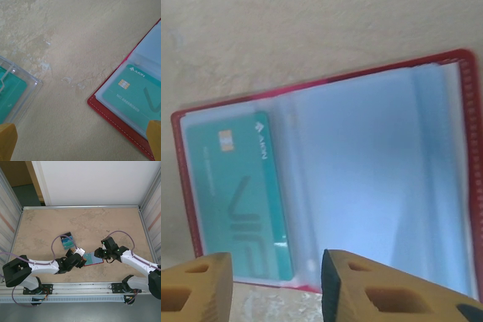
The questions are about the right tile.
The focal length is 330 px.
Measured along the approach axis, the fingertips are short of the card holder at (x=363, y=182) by 2 inches.
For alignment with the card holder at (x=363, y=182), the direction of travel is right.
